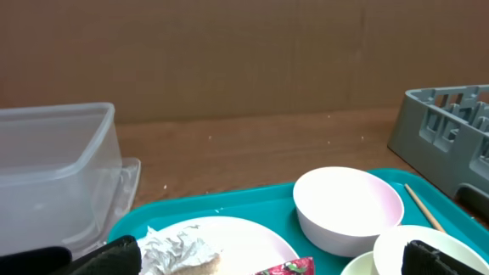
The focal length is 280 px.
Going by the photo, to move the teal plastic serving tray at (263, 204) to where the white paper at (174, 250) is, would you go right or left?
left
Would a robot that picked up the teal plastic serving tray at (263, 204) and carried it to the white paper at (174, 250) need to move it farther from the camera or closer to the camera?
closer
For reaching the white paper at (174, 250), does the teal plastic serving tray at (263, 204) go up or down in the picture?
down
